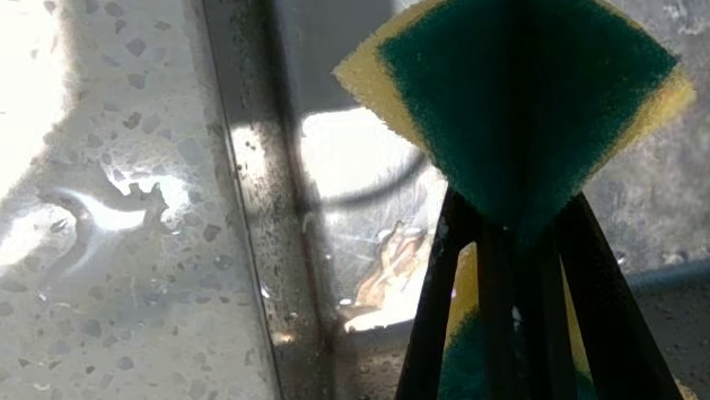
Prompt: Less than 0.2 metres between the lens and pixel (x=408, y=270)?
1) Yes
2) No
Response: 2

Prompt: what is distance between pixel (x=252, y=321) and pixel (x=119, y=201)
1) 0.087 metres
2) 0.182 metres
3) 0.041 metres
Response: 3

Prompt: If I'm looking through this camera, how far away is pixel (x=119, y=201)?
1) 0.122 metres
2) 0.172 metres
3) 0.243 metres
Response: 2

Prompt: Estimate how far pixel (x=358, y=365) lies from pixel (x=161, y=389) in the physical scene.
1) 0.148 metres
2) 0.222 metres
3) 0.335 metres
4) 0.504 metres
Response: 2

